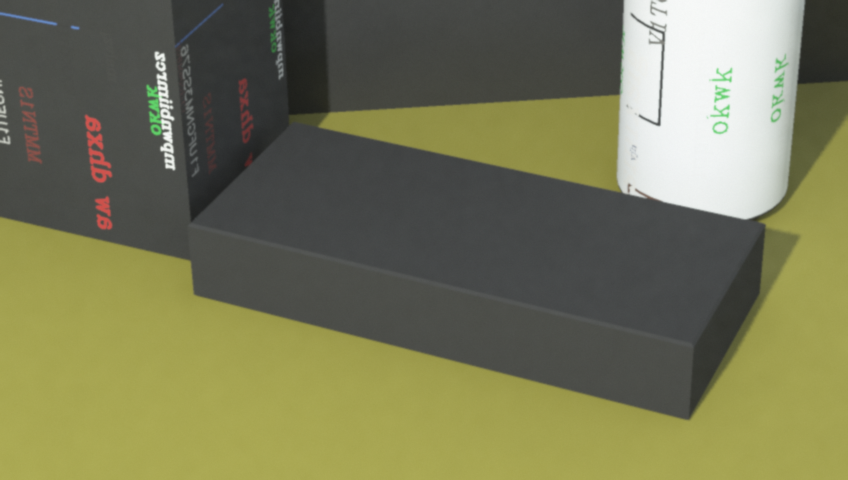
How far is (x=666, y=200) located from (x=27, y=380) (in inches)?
7.80

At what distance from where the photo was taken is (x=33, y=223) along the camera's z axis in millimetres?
645

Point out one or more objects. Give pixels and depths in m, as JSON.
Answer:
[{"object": "box", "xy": [483, 266], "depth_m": 0.577}]

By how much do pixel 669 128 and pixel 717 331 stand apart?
0.257 ft

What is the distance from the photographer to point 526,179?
2.022ft

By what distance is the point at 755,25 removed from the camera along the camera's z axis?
59.8cm

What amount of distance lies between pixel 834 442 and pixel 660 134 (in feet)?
0.386

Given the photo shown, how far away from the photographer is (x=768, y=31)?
1.972ft

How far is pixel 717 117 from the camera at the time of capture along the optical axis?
61.2 centimetres

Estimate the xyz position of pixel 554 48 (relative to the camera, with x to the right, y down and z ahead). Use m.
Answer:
(0.044, -0.064, 0.699)

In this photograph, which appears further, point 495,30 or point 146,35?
point 495,30

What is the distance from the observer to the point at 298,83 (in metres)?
0.697

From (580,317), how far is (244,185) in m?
0.118

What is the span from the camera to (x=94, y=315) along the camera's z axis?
605 millimetres

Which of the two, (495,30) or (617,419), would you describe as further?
(495,30)

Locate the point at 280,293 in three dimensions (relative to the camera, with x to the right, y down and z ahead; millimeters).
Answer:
(-41, 15, 597)

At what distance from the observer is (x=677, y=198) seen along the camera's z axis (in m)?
0.630

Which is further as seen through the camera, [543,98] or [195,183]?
[543,98]
